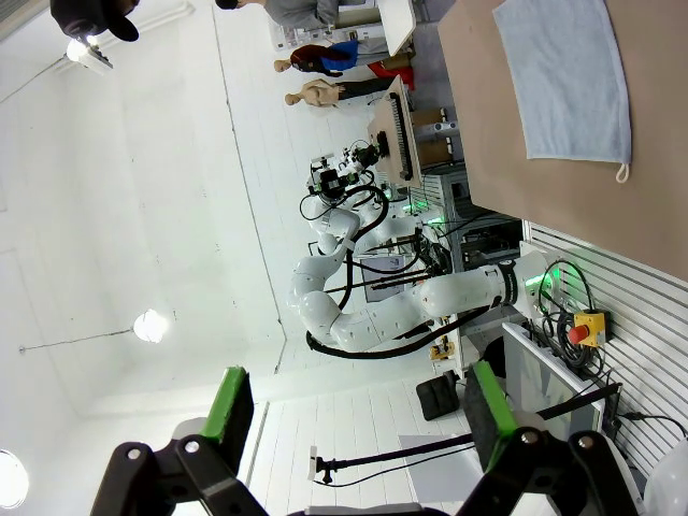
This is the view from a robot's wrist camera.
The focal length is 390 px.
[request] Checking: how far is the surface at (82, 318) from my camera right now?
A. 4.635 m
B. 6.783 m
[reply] A.
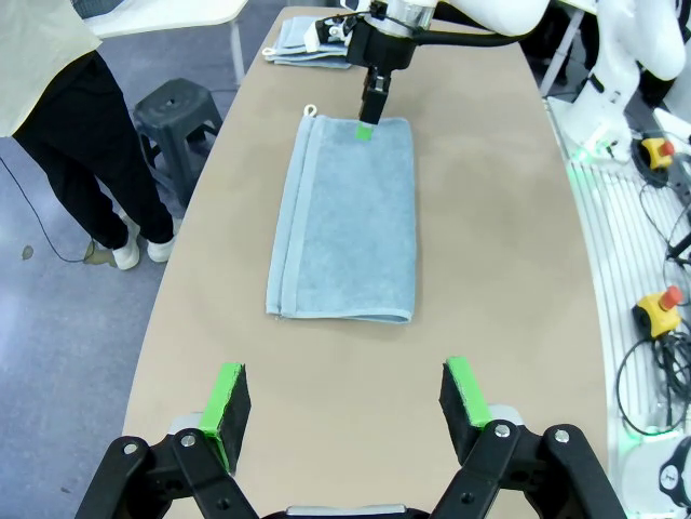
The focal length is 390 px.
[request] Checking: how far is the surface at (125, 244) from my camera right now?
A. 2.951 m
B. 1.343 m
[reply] B.
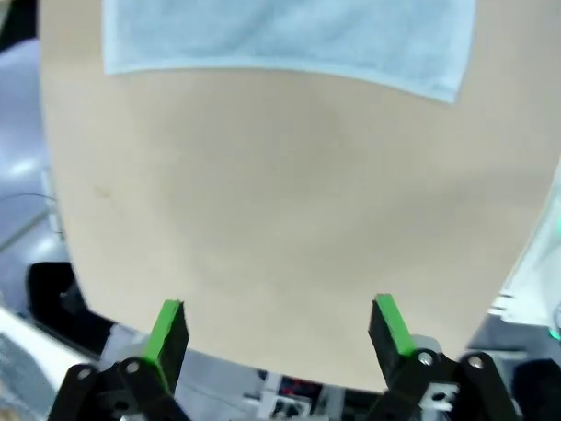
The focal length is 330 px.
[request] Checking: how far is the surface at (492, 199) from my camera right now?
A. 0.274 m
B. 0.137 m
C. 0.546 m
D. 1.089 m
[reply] A.
